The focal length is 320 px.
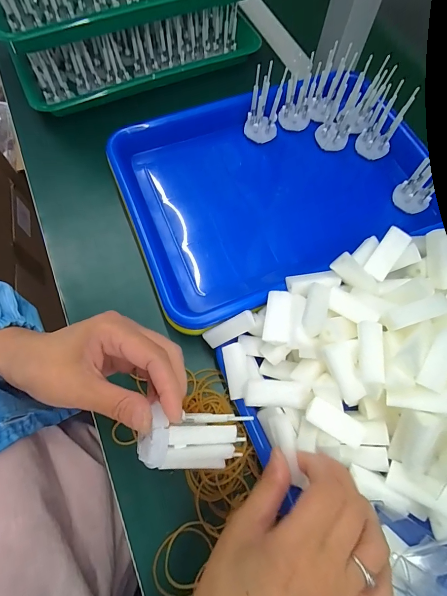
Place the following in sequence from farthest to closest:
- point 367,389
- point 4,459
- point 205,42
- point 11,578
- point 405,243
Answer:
point 205,42 → point 405,243 → point 367,389 → point 4,459 → point 11,578

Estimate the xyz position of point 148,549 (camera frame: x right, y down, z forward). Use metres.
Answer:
(-0.061, 0.202, 0.258)

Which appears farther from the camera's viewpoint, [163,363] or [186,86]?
[186,86]

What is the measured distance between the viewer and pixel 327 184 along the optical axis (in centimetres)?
42.0

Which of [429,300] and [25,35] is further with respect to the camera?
[25,35]

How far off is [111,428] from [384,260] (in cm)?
28.3

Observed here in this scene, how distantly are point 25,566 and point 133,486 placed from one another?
0.097 meters

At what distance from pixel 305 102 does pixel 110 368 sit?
0.367 m

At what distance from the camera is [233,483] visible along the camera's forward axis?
27.0 cm

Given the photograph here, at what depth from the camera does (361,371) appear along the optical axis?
24.6 cm

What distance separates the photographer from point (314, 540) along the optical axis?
17.5 cm

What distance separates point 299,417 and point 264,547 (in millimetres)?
114

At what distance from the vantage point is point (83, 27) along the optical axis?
13.85 inches

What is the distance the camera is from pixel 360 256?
28.8cm

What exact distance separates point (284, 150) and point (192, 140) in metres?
0.117

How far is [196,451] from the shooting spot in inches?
8.06

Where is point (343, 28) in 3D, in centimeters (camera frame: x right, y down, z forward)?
(14.0, -31.5, 37.5)

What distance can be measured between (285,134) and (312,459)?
360 mm

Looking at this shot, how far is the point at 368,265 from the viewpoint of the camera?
0.921ft

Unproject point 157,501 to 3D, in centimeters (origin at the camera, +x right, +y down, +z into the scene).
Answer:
(-5.6, 17.3, 27.2)

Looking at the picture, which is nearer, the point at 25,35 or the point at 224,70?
the point at 25,35

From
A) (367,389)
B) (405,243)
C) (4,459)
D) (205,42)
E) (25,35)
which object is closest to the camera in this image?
(4,459)

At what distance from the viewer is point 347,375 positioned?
25.0 cm
